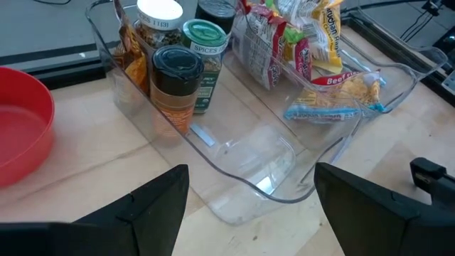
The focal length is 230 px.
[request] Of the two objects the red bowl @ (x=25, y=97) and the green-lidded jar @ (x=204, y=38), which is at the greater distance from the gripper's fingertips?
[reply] the red bowl
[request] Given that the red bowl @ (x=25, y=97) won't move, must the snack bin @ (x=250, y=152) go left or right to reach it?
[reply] left
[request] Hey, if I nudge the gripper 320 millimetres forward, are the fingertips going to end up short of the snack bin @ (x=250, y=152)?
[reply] nope
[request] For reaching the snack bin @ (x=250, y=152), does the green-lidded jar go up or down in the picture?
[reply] down
